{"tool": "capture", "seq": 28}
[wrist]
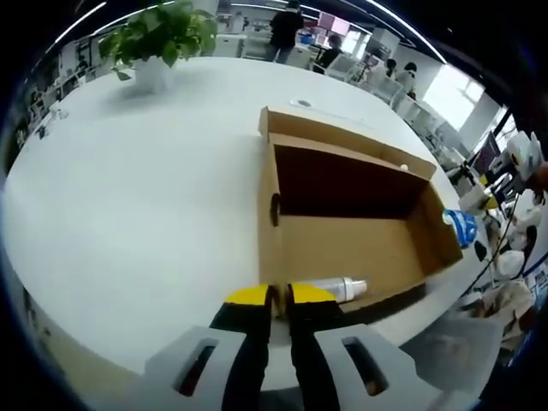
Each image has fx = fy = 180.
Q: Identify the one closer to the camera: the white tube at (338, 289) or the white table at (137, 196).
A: The white tube.
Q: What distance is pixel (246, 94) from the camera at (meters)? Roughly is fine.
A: About 0.43 m from the camera.
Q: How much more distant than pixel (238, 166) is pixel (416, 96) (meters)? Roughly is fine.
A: Roughly 2.68 m.
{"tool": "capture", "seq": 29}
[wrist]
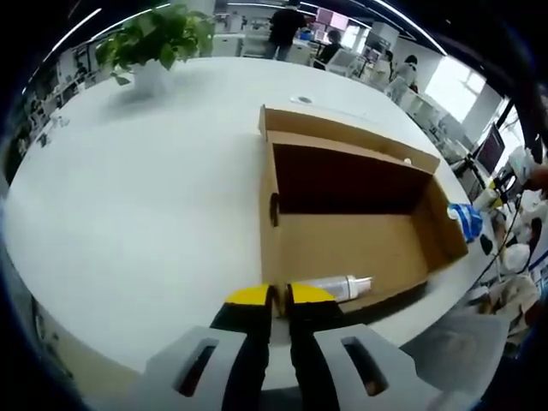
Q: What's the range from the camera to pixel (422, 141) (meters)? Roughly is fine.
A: That's 0.57 m.
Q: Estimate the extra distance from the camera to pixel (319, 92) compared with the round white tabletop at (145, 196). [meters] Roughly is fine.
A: by 0.34 m
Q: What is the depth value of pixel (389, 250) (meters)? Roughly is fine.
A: Approximately 0.23 m.
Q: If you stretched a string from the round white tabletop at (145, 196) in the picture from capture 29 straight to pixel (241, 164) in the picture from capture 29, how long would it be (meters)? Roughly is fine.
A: Straight line: 0.16 m.
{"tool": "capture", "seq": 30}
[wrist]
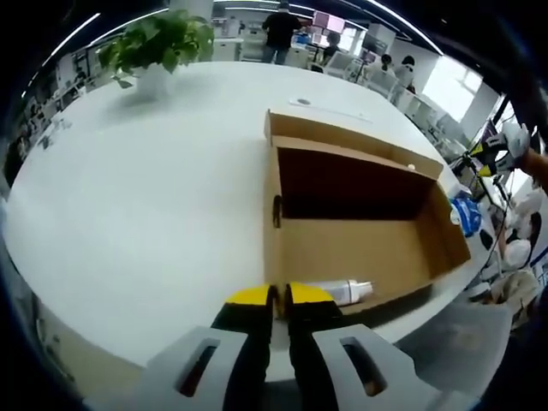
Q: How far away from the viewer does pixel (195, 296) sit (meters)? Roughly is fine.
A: Depth: 0.16 m.
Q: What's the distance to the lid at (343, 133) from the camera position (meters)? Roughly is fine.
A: The depth is 0.32 m.
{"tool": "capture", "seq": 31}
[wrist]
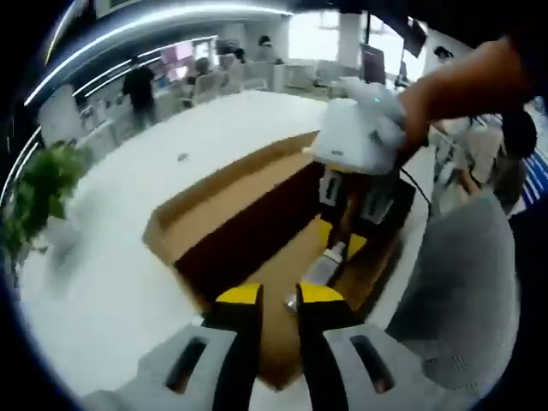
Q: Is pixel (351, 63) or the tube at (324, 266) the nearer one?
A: Looks like the tube at (324, 266).
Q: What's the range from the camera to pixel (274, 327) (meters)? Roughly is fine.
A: About 0.18 m.
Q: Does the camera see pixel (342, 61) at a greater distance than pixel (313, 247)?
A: Yes.
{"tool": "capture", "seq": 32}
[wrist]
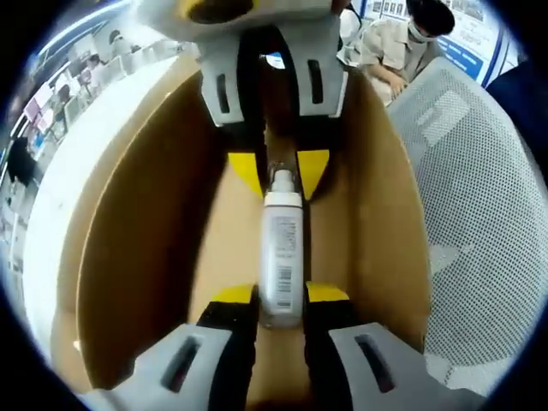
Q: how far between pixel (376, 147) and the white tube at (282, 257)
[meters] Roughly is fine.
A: Straight line: 0.10 m.
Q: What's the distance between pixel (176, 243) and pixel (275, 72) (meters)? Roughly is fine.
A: ~0.18 m
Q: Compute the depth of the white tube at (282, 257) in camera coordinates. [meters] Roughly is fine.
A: It's 0.11 m away.
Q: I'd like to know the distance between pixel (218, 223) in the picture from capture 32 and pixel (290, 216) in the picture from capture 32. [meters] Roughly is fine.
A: Around 0.06 m, point to point.
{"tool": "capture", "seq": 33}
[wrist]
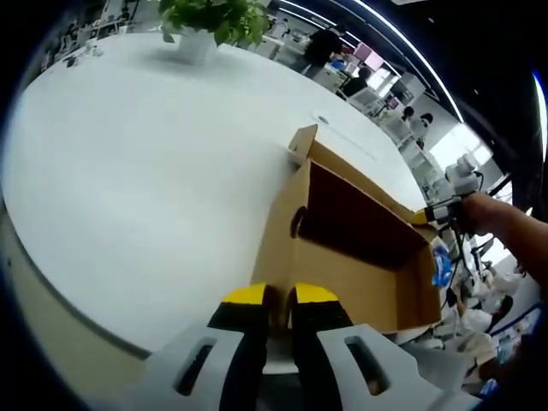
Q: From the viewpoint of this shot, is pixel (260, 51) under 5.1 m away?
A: Yes.
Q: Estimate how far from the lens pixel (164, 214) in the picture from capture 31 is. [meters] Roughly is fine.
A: Depth: 0.27 m.
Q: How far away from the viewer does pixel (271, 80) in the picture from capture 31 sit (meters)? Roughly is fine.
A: I'd estimate 3.21 m.
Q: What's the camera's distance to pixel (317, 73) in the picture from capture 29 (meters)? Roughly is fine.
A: About 0.75 m from the camera.
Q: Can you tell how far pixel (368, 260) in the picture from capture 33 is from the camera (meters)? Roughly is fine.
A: That's 0.25 m.
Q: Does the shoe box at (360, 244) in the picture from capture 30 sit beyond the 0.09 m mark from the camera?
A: Yes.
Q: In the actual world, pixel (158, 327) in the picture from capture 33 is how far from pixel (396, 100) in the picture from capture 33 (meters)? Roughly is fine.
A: About 4.17 m.
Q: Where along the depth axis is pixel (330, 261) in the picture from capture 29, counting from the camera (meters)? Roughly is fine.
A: Looks like 0.21 m.
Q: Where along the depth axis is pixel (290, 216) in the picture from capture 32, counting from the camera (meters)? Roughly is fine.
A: Around 0.13 m.
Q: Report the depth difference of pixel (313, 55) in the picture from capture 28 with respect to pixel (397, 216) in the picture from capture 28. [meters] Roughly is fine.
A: Looks like 1.87 m.
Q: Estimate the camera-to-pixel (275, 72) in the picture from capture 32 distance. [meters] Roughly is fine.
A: I'd say 0.14 m.
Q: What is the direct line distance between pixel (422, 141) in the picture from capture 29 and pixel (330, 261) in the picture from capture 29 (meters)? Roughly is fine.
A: 0.75 m or so.
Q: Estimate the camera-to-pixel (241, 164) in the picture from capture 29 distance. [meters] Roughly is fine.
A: 0.27 m, roughly.
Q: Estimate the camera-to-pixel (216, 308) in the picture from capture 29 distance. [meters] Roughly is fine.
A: Close to 0.16 m.
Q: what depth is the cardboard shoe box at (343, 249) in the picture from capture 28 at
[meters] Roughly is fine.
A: Somewhere near 0.22 m.
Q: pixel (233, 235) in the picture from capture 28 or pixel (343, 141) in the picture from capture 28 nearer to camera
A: Pixel (233, 235) in the picture from capture 28 is nearer the lens.
